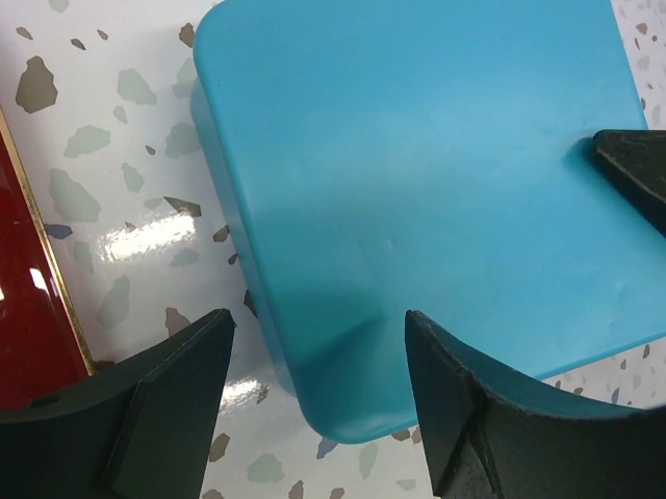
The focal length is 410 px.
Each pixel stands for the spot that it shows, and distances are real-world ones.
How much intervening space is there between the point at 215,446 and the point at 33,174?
0.149 m

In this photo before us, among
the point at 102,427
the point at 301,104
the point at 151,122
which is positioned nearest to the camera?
the point at 102,427

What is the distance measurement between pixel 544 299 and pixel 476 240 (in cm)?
4.0

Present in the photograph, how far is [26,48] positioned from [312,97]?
13.2 centimetres

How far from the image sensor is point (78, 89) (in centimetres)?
18.2

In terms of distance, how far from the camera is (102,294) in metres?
0.181

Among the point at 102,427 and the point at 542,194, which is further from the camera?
the point at 542,194

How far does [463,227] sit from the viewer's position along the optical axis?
0.164 meters

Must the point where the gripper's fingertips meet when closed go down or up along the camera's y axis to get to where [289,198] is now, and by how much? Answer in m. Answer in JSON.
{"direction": "up", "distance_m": 0.044}

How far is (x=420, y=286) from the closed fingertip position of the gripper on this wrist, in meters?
0.043

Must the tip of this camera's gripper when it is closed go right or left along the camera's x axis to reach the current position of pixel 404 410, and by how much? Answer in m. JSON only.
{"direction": "right", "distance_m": 0.033}

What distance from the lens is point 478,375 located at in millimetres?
86

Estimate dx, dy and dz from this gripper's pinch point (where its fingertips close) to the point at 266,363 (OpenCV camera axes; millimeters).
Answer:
(-30, 34, 64)

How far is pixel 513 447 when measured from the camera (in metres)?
0.061

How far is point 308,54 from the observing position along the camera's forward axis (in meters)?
0.151

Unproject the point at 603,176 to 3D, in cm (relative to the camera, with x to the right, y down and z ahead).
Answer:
(11.6, -3.4, 17.7)

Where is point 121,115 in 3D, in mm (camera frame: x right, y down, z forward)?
(-103, -64, 189)

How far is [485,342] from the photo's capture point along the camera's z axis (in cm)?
16.4

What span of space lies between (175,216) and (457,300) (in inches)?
5.39

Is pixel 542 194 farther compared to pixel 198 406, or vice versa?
pixel 542 194

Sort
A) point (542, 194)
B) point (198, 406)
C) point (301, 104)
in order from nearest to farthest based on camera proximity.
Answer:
point (198, 406)
point (301, 104)
point (542, 194)

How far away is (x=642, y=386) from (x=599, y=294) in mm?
269

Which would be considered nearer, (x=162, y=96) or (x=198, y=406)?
(x=198, y=406)

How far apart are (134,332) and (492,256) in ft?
0.532

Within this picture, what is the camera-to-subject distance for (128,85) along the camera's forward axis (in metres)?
0.191

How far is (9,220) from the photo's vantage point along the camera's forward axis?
16.6 centimetres

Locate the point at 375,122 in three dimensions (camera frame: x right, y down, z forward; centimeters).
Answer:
(1.4, -5.1, 15.7)
